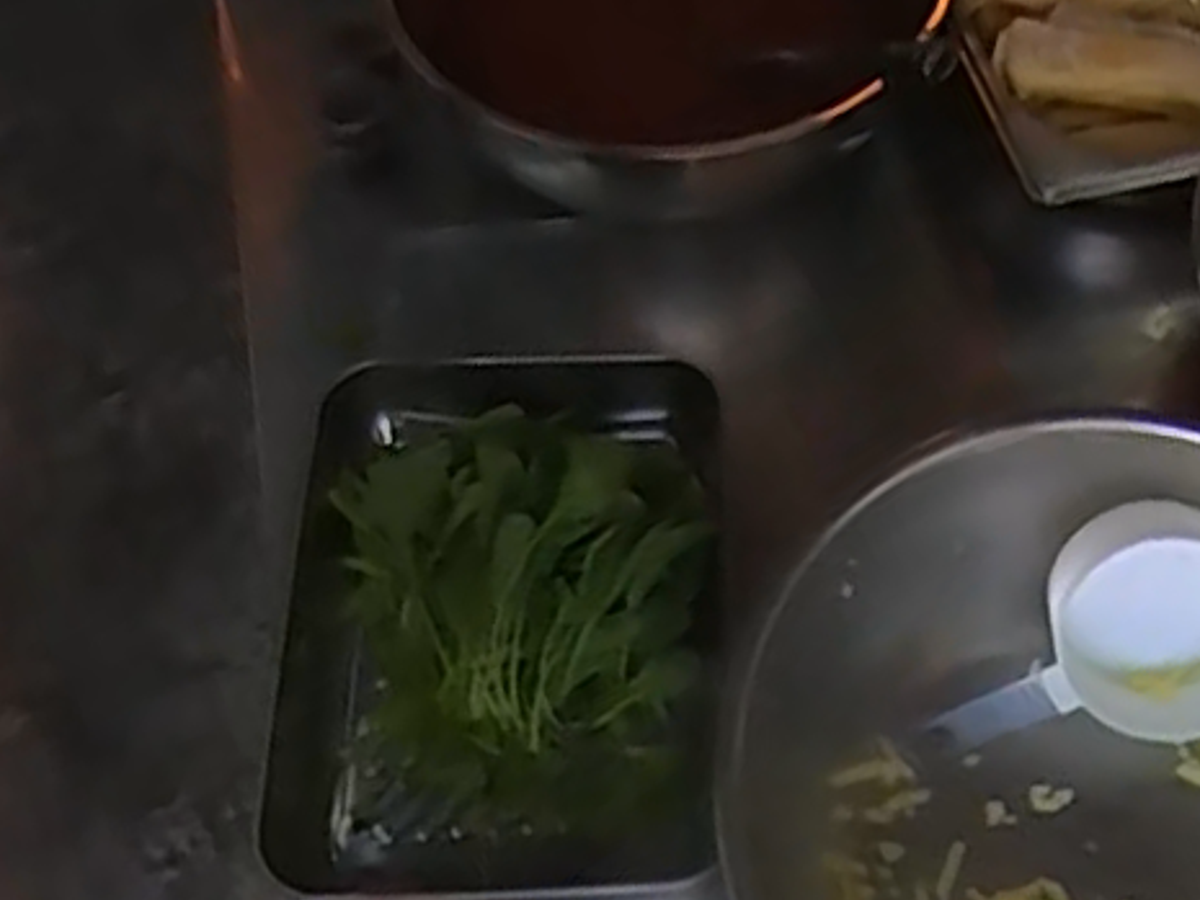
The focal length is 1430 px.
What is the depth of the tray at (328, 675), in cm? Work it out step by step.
Endpoints: (491, 357), (491, 897)
True span ≈ 24.6 cm
Span in the image = 897 - 357 = 540 px
Depth = focal length × true span / span in the image = 1430 × 24.6 / 540 = 65.1 cm
